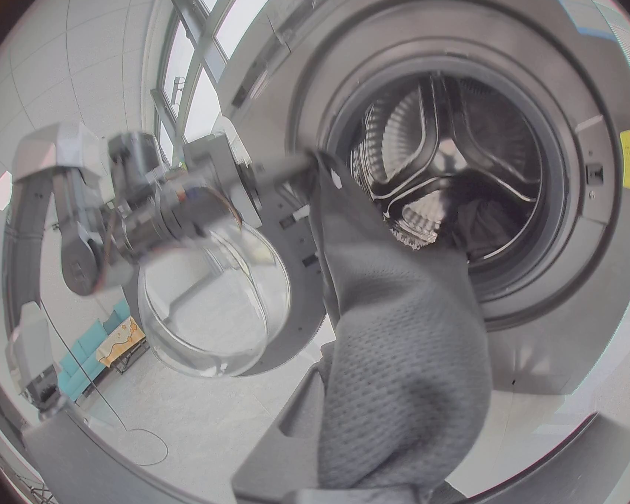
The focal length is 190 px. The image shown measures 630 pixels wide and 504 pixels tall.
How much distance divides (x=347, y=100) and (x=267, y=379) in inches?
34.72

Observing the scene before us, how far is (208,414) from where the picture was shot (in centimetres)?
60.2

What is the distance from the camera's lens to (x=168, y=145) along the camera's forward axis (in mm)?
2235

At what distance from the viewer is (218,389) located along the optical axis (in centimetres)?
72.6

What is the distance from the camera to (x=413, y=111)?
1.221 ft

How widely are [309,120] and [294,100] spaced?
0.038 meters

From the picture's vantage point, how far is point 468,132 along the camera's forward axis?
30.7 centimetres

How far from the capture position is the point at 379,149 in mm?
489

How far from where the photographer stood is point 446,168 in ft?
1.276

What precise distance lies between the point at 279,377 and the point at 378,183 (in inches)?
30.83

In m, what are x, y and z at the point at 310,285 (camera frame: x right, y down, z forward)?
(-0.008, 0.063, 0.352)

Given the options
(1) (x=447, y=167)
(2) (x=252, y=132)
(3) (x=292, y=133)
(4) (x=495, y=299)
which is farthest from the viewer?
(1) (x=447, y=167)

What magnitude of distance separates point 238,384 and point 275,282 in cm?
70.0

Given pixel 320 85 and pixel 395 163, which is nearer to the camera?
pixel 320 85

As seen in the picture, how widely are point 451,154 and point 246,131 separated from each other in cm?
45.1

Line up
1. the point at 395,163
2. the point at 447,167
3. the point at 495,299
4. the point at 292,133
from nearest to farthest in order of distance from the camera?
1. the point at 495,299
2. the point at 292,133
3. the point at 447,167
4. the point at 395,163

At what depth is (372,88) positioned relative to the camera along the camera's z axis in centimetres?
17.3

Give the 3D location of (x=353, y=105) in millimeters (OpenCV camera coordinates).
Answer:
(44, -178, 199)

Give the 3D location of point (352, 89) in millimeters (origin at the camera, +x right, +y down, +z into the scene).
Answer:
(42, -197, 189)

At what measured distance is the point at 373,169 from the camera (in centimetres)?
54.0

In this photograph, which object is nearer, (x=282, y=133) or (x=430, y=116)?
(x=282, y=133)

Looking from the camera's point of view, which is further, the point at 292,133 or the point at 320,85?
the point at 292,133

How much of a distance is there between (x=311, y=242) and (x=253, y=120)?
9.85 inches
